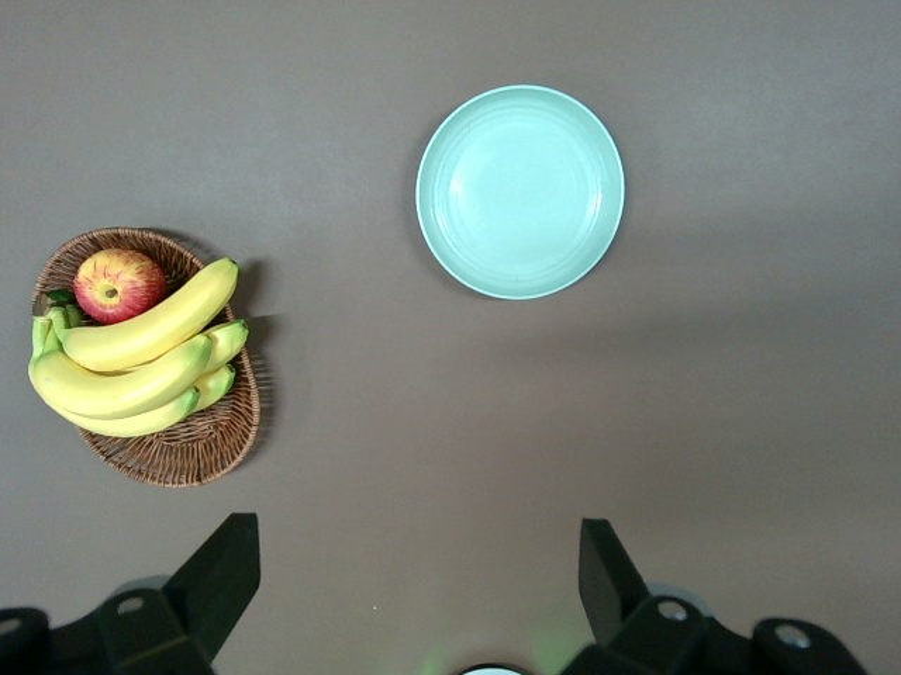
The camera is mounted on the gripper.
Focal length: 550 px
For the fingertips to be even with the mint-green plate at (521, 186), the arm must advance 39 centimeters.
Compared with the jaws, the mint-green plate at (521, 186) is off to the right.
